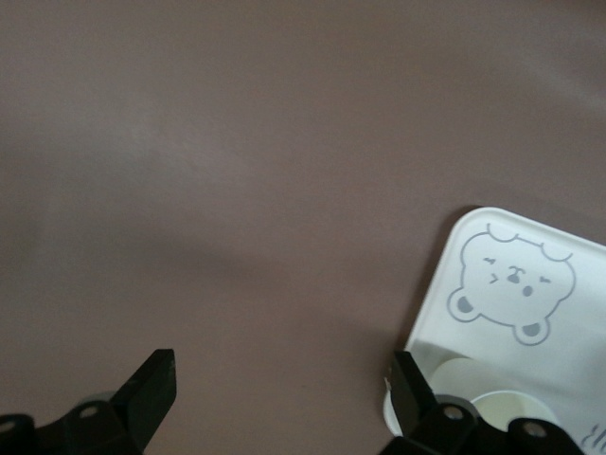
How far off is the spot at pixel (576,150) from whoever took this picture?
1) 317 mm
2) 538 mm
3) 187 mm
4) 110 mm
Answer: 1)
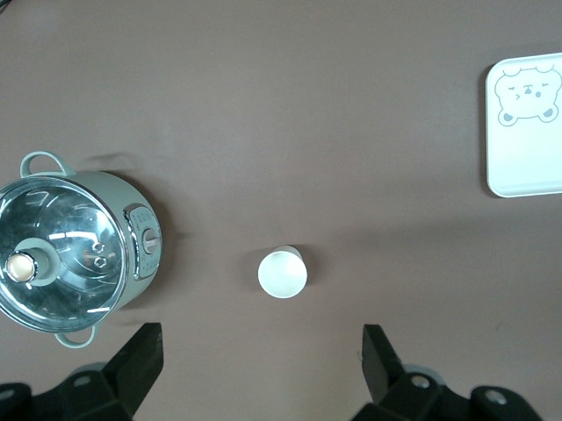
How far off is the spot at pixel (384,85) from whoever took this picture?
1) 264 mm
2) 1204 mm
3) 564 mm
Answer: 3)
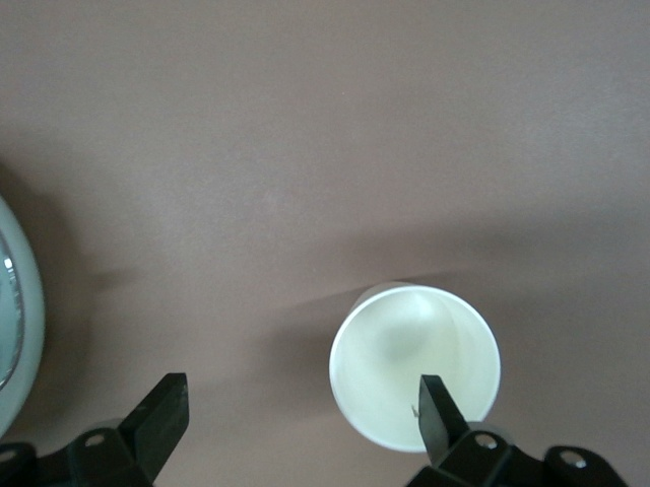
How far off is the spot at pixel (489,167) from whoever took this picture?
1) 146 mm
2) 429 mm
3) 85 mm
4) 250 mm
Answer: 4)
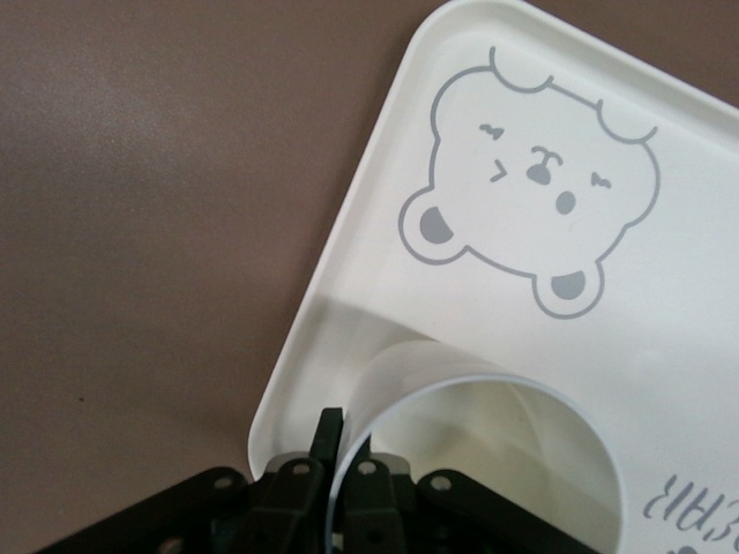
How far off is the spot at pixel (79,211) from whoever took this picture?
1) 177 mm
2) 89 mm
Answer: 1)
